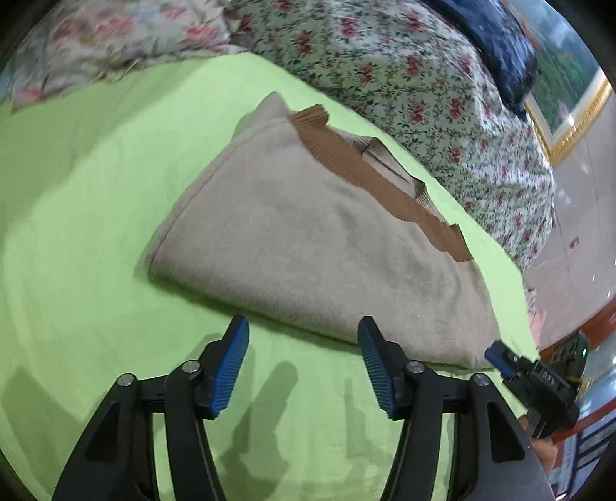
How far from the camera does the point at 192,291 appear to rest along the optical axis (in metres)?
0.14

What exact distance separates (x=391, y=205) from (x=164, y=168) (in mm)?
255

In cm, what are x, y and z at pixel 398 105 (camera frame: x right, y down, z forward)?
(20.6, -33.6, 40.6)

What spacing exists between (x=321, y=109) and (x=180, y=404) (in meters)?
0.33

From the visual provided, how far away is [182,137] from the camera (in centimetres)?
19.8

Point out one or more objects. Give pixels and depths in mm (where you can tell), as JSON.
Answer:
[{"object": "beige knit sweater", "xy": [308, 239]}, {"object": "dark blue cloth", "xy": [497, 42]}, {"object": "brown ribbed band", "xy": [370, 170]}, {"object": "floral quilt", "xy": [404, 77], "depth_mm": 345}, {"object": "green sheet", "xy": [96, 231]}]

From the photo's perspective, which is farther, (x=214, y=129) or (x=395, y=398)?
(x=214, y=129)

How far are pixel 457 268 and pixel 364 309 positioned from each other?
241mm

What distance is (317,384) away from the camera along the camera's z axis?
5.97 inches

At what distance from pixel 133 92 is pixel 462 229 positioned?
2.268 feet

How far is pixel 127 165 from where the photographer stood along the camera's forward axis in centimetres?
15.2

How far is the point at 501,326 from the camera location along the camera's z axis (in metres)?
0.38

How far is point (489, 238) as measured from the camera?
0.59 metres

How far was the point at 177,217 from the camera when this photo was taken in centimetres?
13.4

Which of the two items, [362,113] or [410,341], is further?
[362,113]

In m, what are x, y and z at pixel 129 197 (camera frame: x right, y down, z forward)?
(-0.135, -0.048, 0.143)

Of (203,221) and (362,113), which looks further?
(362,113)

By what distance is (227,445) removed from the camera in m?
0.10
